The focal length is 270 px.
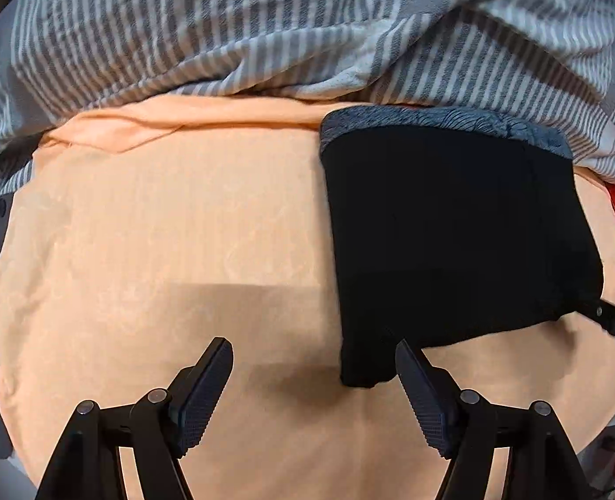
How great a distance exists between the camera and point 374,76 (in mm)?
196

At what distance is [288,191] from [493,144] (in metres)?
0.177

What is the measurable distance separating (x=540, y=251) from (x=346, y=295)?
0.155 meters

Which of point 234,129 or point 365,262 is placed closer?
point 365,262

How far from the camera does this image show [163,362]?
155mm

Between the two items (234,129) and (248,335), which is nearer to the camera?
(248,335)

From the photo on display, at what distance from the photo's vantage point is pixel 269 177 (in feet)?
0.703

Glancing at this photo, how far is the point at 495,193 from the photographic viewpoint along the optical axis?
158mm

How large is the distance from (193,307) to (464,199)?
19.9 centimetres

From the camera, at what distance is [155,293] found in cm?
17.0

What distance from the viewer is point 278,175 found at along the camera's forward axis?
0.216m

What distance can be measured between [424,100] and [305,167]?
13.9 cm

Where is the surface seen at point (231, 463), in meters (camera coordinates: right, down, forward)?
(-0.055, 0.149, 0.140)

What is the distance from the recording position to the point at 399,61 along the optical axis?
0.195 meters

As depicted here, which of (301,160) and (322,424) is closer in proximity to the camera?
(322,424)

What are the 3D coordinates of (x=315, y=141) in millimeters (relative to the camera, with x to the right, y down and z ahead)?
(7, -99, 233)

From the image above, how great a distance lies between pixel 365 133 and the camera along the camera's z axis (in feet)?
0.587

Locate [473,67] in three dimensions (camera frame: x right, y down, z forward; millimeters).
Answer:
(154, -175, 174)

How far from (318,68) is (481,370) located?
298 millimetres

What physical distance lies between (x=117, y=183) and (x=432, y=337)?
27.0 centimetres

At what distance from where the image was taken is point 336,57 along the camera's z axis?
0.628 ft
